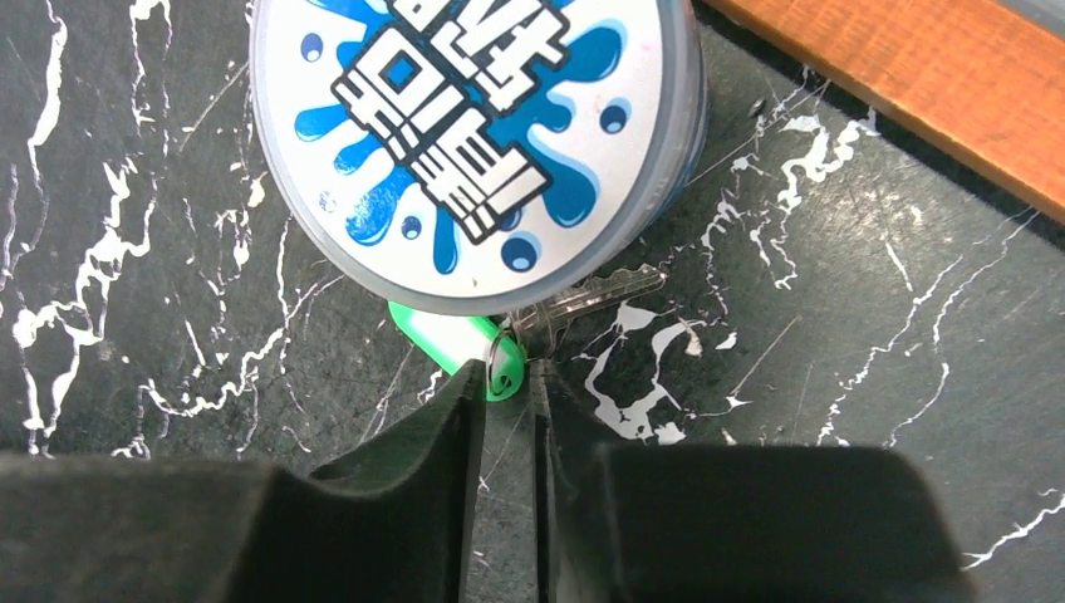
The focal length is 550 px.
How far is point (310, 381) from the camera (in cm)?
18.5
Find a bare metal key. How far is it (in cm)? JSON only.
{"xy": [541, 320], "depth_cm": 15.1}
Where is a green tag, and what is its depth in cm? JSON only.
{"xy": [452, 338], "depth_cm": 15.7}
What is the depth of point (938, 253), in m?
0.118
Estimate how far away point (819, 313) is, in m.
0.128
